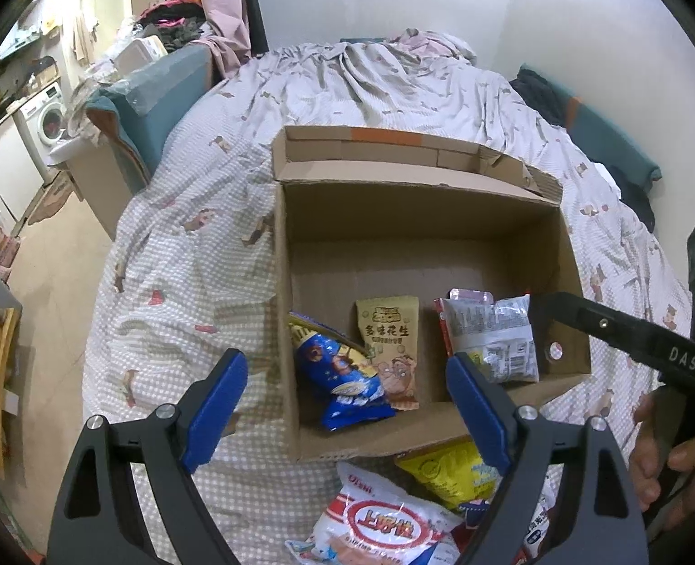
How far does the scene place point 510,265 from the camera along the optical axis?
31.6 centimetres

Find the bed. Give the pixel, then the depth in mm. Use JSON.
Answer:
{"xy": [172, 279], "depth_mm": 291}

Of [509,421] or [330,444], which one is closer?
[509,421]

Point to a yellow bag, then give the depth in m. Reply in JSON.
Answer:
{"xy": [453, 474], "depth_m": 0.163}

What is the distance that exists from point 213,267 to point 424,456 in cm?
28.5

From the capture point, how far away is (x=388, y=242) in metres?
0.30

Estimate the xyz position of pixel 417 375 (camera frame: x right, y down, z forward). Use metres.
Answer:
(0.069, 0.091, 0.257)

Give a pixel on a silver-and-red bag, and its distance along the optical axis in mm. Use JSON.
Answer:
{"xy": [490, 338], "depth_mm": 234}

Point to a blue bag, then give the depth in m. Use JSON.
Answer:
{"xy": [340, 374], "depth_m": 0.202}

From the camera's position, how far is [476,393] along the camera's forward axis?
8.1 centimetres

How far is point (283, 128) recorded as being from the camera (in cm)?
29.9

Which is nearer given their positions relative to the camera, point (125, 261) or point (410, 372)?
point (410, 372)

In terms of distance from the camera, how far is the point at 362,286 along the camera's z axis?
280 millimetres

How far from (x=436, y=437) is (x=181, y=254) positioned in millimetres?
344

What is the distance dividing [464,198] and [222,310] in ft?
0.82

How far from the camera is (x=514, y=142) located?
57.2 centimetres

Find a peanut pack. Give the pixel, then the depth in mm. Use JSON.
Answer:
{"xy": [390, 347], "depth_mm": 251}

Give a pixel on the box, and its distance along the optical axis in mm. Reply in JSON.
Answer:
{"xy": [417, 206], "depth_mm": 231}

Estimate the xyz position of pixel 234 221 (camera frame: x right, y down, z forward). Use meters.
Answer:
(-0.152, -0.081, 0.347)

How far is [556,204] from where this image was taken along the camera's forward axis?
22.9cm

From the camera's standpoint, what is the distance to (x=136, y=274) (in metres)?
0.30

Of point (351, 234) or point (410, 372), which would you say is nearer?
point (410, 372)

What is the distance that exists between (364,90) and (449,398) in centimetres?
82.1
